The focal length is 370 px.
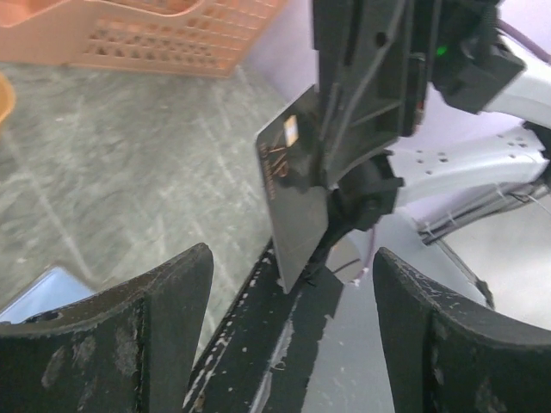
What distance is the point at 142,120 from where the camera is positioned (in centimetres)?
45.3

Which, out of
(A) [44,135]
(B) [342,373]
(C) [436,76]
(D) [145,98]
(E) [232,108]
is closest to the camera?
(C) [436,76]

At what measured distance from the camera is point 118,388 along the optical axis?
0.08 meters

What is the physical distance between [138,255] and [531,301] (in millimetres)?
937

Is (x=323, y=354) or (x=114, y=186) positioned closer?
(x=114, y=186)

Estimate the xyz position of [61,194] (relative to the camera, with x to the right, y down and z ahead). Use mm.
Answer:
(-190, -11, 346)

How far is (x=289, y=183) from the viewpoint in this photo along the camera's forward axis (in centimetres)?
16.4

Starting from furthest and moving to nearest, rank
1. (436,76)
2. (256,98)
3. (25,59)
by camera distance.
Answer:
(256,98) > (25,59) > (436,76)

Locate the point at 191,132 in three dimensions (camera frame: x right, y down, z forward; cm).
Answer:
(-10.8, -9.6, 49.6)

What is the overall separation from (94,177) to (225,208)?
0.15 metres

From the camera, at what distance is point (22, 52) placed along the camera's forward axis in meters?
0.38

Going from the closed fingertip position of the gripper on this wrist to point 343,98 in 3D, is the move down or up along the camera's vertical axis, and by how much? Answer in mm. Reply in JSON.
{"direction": "up", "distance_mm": 74}

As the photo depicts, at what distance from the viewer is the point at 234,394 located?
34.6cm

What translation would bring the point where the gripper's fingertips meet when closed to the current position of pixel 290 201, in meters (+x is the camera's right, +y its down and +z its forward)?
(0.001, -0.020, 0.018)

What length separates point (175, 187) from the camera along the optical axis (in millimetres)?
431

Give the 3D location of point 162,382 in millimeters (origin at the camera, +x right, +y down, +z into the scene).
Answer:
(-30, 47, 101)

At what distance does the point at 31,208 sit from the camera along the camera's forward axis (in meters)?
0.32

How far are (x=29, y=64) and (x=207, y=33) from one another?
0.21 meters

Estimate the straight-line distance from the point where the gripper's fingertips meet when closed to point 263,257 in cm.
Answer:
31.9

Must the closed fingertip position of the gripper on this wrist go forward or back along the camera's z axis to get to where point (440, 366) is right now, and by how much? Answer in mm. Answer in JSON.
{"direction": "back", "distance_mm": 79}

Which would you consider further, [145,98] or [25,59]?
[145,98]

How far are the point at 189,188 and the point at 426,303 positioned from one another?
38.5 centimetres

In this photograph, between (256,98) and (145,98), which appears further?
(256,98)

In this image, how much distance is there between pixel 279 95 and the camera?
702 millimetres

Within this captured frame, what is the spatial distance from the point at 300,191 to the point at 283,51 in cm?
61.3

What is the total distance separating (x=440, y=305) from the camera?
3.29 inches

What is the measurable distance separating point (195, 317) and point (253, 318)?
11.33 inches
